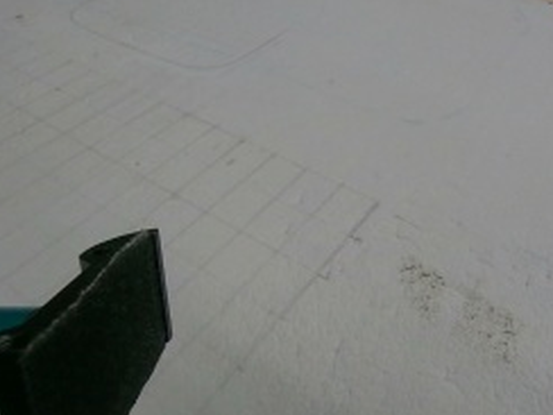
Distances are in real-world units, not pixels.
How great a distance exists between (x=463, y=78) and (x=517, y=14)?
4.10 inches

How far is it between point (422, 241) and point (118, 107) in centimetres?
17.9

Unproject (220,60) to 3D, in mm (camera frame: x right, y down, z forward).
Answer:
(-33, -90, 311)

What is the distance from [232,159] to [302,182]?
38 mm

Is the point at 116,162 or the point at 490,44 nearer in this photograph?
the point at 116,162

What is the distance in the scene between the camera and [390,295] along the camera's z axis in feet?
0.596

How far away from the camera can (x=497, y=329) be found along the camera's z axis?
16.8cm

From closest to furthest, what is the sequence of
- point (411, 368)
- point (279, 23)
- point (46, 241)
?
1. point (411, 368)
2. point (46, 241)
3. point (279, 23)

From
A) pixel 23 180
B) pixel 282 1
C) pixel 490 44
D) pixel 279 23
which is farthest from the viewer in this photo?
pixel 282 1

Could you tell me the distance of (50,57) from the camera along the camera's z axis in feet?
1.054

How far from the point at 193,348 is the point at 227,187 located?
0.082 m

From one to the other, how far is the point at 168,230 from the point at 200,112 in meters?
0.085

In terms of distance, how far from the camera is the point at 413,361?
0.531 ft

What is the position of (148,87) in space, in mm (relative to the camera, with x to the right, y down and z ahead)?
(-72, -68, 293)

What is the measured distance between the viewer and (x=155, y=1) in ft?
1.231

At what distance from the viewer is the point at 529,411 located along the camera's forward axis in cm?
14.6

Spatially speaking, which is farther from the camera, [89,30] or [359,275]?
[89,30]

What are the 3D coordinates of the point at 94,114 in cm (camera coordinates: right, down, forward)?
(-9.6, -4.9, 27.6)

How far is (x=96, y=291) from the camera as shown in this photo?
0.245ft

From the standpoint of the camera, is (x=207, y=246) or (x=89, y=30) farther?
(x=89, y=30)

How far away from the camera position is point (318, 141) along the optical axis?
250 millimetres

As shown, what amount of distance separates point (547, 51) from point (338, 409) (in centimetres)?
27.4

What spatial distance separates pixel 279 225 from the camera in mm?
210
